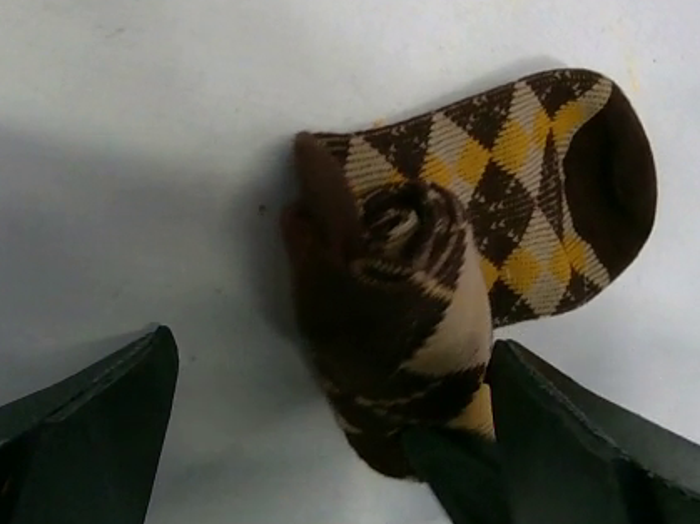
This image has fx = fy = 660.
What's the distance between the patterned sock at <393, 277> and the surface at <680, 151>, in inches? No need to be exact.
9 inches.
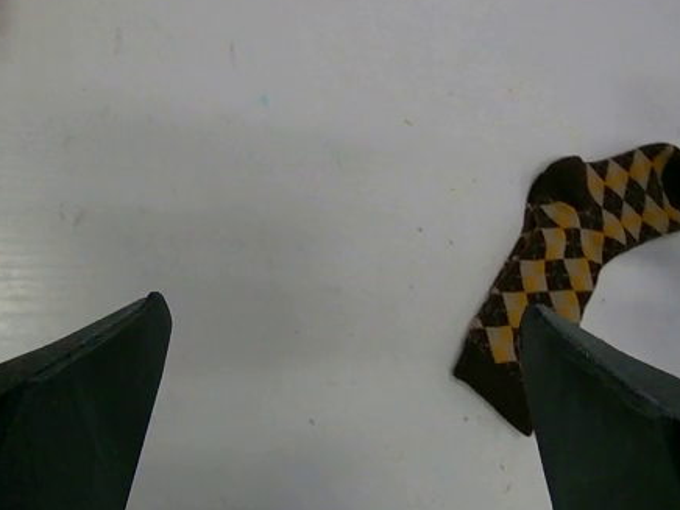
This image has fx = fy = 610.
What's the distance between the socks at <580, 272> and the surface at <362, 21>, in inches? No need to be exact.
10 inches.
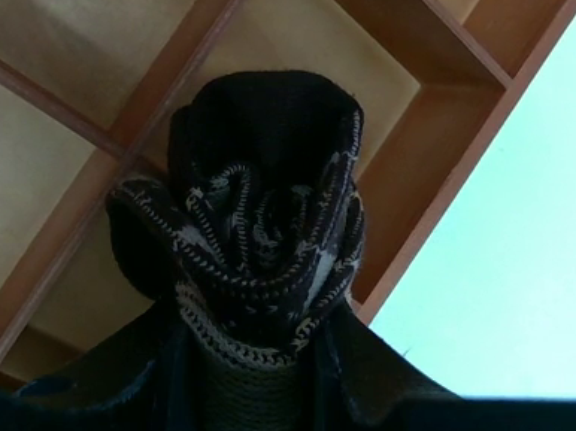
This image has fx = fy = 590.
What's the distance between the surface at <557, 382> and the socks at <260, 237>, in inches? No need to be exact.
10 inches.
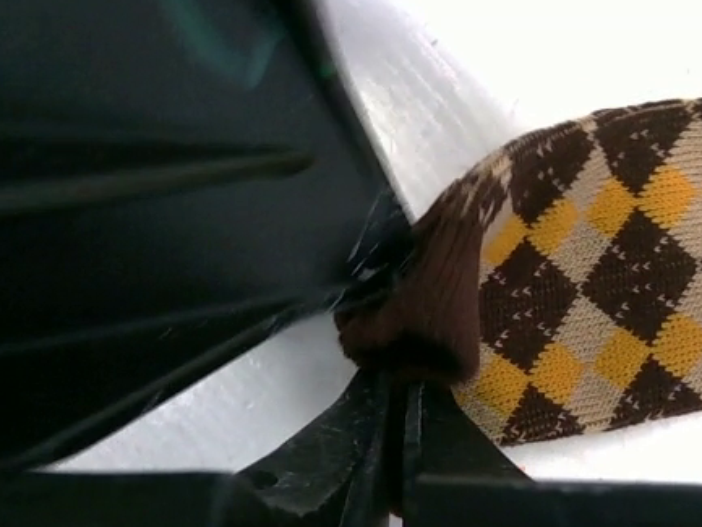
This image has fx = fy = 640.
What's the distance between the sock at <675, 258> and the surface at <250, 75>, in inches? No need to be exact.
5 inches.
